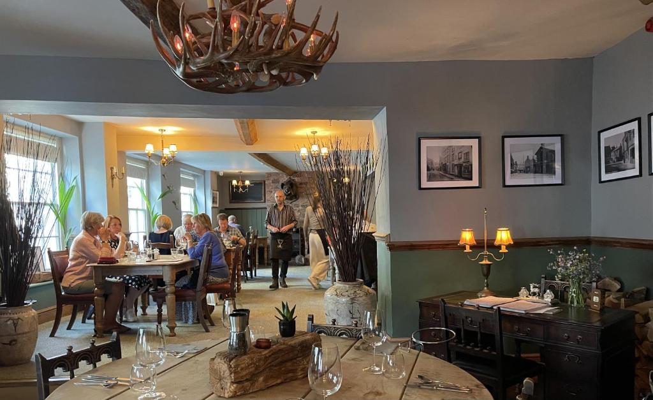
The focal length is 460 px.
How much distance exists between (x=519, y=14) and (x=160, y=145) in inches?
246

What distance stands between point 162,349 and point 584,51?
3852mm

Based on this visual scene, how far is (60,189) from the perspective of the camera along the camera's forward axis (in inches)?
242

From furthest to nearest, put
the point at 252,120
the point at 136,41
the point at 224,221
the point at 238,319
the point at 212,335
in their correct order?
1. the point at 224,221
2. the point at 252,120
3. the point at 212,335
4. the point at 136,41
5. the point at 238,319

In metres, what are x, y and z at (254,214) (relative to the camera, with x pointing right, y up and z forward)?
(-2.08, -0.43, 13.33)

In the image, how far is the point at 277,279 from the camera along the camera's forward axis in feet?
25.7

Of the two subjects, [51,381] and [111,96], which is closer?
[51,381]

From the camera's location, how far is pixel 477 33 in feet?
11.1

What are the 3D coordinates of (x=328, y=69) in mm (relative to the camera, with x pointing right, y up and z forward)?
(14, 1119, 3943)

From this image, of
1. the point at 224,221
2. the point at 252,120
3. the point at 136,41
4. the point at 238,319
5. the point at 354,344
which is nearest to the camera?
the point at 238,319

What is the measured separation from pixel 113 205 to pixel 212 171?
548cm

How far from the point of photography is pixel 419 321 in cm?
361

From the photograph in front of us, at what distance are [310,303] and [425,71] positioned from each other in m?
3.60

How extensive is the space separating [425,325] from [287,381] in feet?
6.95

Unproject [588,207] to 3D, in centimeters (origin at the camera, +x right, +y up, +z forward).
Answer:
(227, -6, 397)

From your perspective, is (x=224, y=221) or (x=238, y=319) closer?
(x=238, y=319)

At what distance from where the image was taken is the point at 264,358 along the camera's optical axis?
1.60 metres

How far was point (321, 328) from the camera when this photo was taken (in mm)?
2348

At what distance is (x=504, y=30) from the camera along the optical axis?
131 inches

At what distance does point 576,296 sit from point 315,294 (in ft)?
14.6

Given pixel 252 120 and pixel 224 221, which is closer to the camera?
pixel 252 120

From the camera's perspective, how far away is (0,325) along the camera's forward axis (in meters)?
3.81

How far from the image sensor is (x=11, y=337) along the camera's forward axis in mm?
3830
